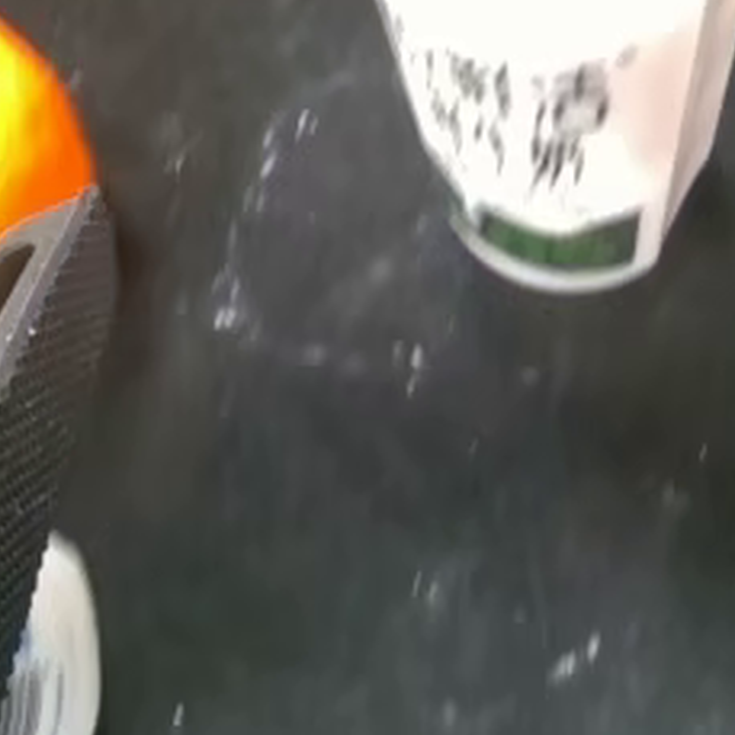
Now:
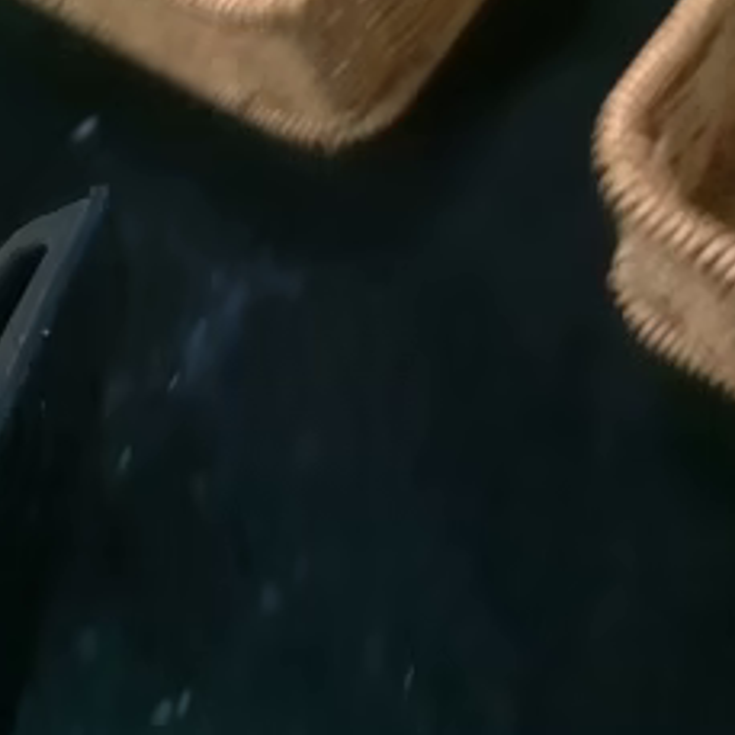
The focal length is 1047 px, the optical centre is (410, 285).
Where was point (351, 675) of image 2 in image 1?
out of view
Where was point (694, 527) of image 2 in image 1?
out of view
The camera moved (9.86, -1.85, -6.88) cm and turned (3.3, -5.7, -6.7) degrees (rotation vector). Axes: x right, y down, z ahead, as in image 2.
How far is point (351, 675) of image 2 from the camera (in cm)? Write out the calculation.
Same point in image 1: out of view, so can't triangulate
Estimated depth ≈ 24.9 cm
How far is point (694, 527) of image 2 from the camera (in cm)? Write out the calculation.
Same point in image 1: out of view, so can't triangulate
Estimated depth ≈ 24.6 cm
